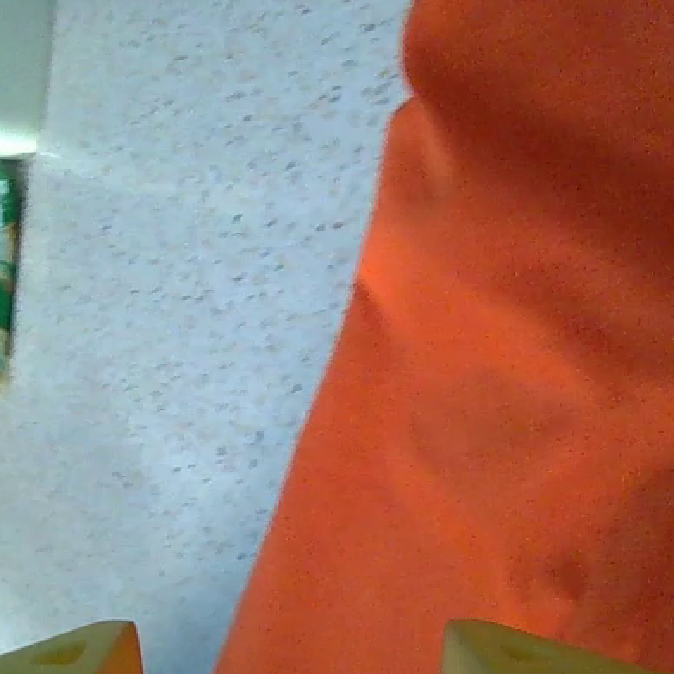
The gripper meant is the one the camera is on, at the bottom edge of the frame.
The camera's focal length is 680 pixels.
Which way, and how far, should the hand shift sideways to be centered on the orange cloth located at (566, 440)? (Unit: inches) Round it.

Looks like 3 inches to the right.

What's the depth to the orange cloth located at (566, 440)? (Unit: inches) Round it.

Estimated at 7 inches.

